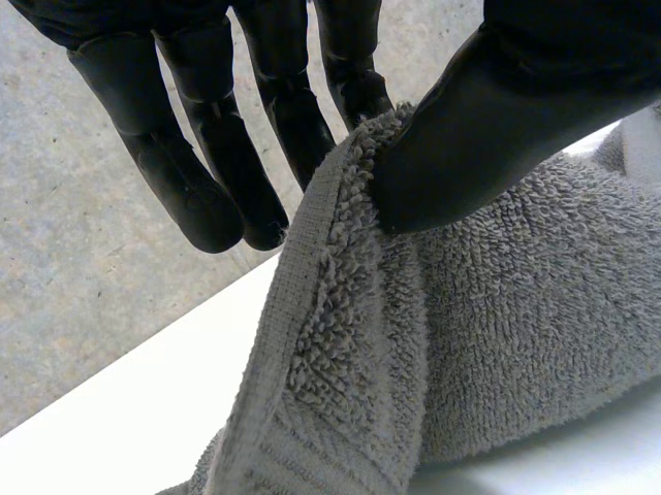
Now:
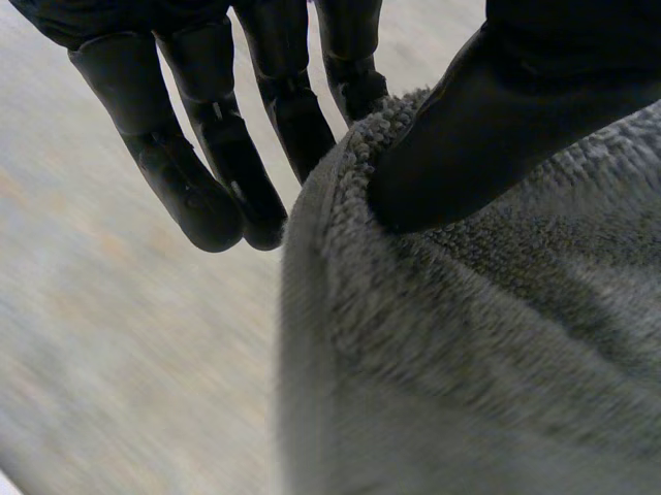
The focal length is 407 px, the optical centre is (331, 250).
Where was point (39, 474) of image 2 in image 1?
out of view
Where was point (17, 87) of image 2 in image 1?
out of view
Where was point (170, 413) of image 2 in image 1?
out of view
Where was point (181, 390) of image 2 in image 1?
out of view
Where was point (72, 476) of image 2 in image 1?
out of view
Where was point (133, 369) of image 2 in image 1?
out of view
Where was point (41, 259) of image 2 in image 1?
out of view
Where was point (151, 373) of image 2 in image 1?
out of view
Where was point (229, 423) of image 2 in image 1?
out of view
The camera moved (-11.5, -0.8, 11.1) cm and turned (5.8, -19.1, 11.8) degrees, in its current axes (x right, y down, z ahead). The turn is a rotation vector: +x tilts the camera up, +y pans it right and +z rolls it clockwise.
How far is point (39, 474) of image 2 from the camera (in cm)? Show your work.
In image 1: out of view, so can't triangulate
Depth by eye: about 50.1 cm
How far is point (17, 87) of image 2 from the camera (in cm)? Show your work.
In image 1: out of view, so can't triangulate
Depth by eye: about 53.0 cm
